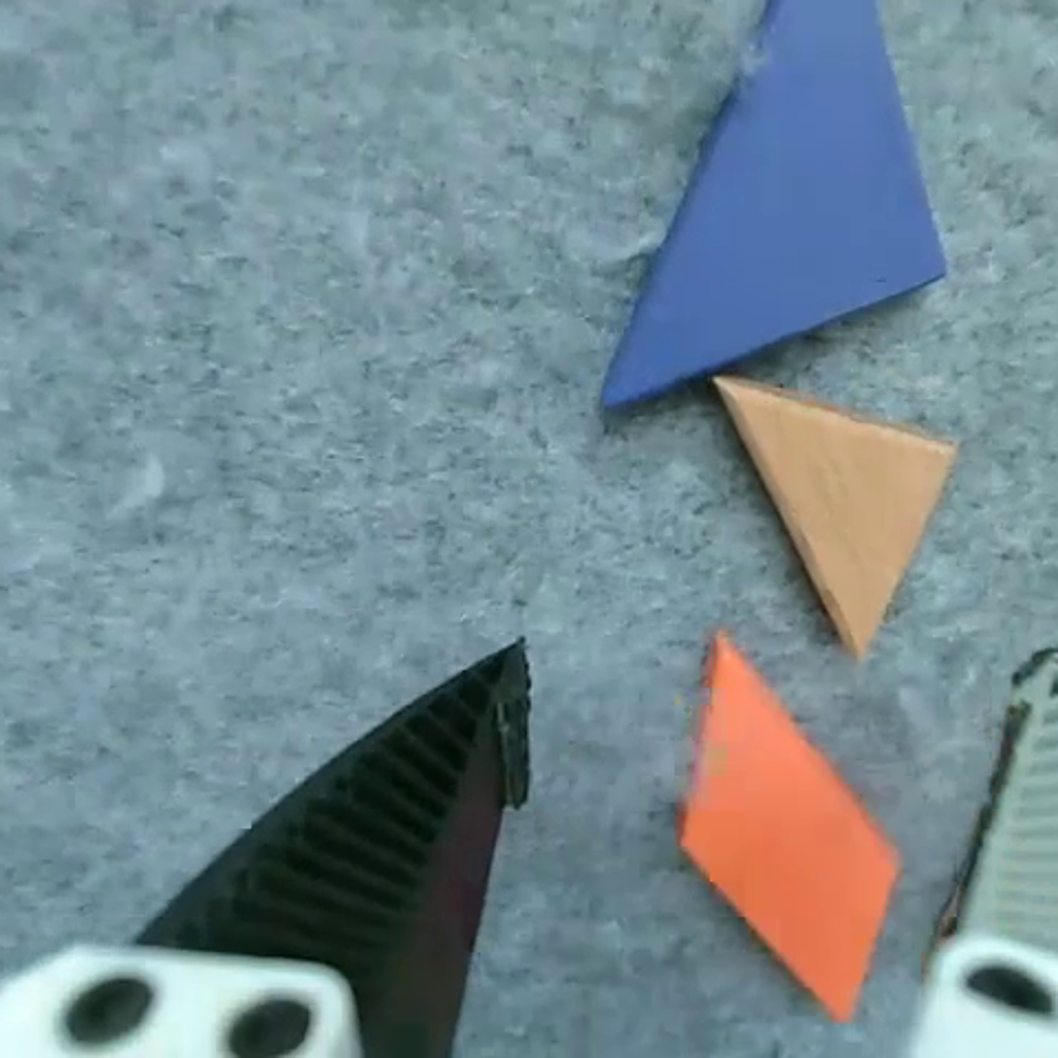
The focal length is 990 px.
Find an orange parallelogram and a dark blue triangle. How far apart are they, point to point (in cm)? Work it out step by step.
Orange parallelogram: at (790, 827), depth: about 15.4 cm
Dark blue triangle: at (803, 197), depth: about 12.3 cm
Difference across the image: about 8.7 cm
Depth difference = 15.4 - 12.3 = 3.1 cm
Distance = sqrt(difference across the image^2 + depth difference^2) = sqrt(8.7^2 + 3.1^2) = 9.2 cm
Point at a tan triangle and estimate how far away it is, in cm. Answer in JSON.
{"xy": [845, 499], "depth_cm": 13.6}
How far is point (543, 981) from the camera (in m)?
0.176
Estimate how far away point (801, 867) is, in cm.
15.6
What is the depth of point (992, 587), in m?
0.150
